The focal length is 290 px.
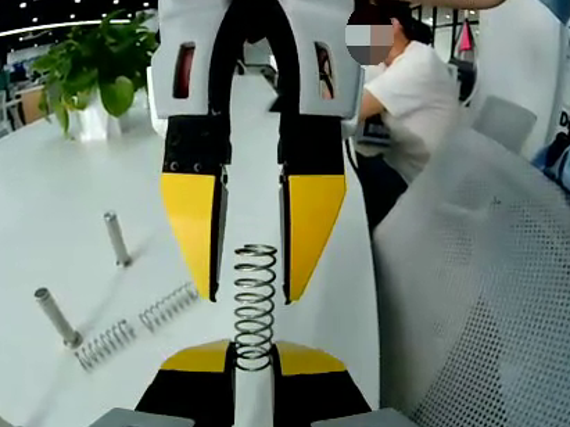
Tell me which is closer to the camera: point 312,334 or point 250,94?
point 312,334

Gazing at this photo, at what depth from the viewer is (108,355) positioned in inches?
6.69

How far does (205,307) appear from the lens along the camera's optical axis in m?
0.225

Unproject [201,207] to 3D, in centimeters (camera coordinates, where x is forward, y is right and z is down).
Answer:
(9.7, -2.8, -0.2)

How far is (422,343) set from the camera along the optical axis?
0.200 m

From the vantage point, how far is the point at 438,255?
225 millimetres

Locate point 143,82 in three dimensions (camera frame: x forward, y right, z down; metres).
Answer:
(0.554, -0.307, -0.297)

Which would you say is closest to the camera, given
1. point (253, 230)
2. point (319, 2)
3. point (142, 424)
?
point (142, 424)

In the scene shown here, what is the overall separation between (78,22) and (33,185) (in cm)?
630.5

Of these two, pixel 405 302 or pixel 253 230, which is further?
pixel 253 230

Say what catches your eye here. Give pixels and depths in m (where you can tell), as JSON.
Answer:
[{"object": "potted plant", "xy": [101, 65], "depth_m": 0.449}, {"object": "spring", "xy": [255, 305]}]

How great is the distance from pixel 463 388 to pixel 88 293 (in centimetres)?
31.4

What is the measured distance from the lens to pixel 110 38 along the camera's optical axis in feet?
1.440

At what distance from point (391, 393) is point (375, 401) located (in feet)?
0.139

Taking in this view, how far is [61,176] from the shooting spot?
1.344ft

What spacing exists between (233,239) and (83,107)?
512 mm

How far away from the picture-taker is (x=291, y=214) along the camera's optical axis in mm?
101

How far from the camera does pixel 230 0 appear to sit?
99 millimetres
